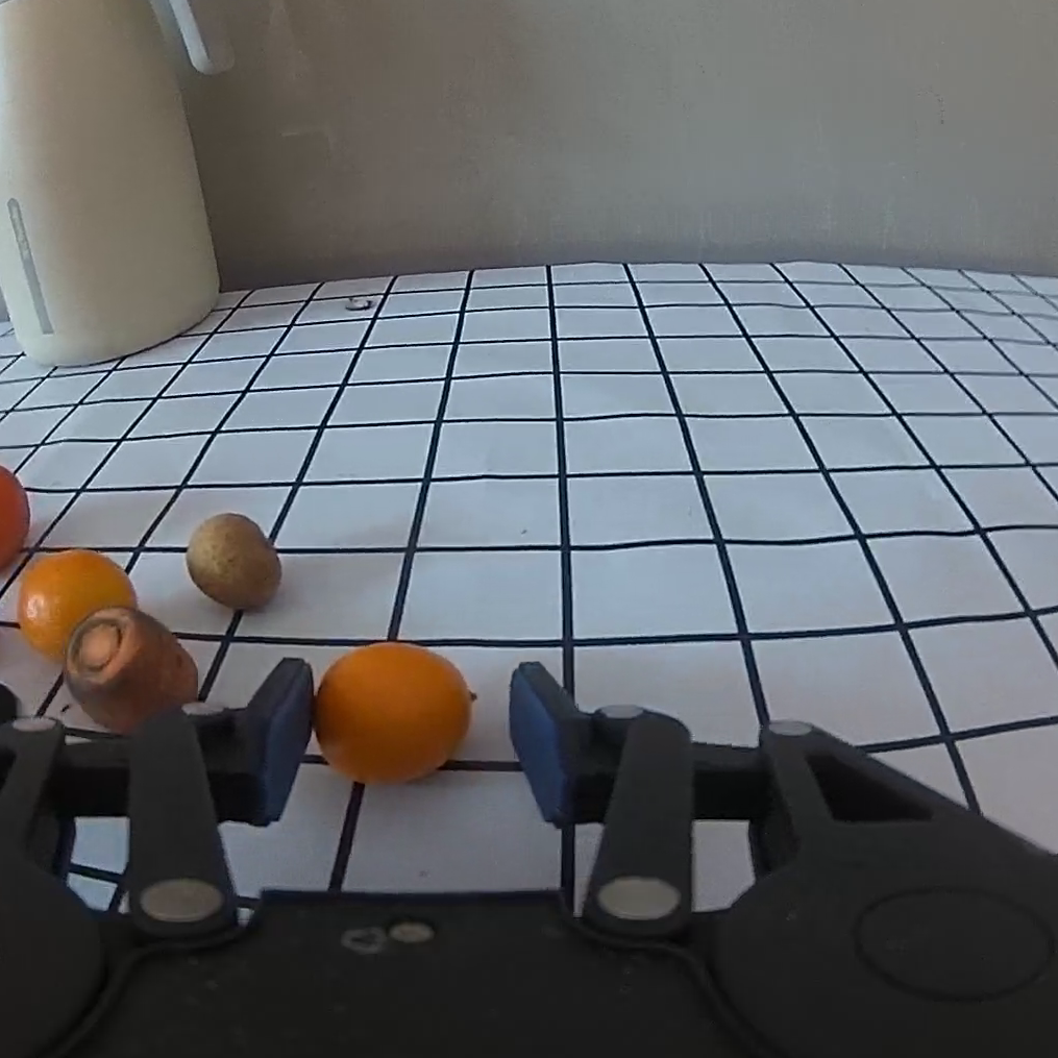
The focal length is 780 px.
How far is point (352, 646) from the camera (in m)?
0.211
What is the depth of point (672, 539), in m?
0.233
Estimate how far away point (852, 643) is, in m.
0.184
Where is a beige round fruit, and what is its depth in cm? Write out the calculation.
Location: (231, 560)
Endpoints: (202, 522), (263, 604)
Apparent size = √((263 − 202)² + (604 − 522)²) = 102 px
True size ≈ 3.0 cm
Depth = focal length × true size / apparent size = 780 × 3.0 / 102 = 22.9 cm
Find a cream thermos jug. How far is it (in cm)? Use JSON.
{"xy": [80, 150], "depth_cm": 35.8}
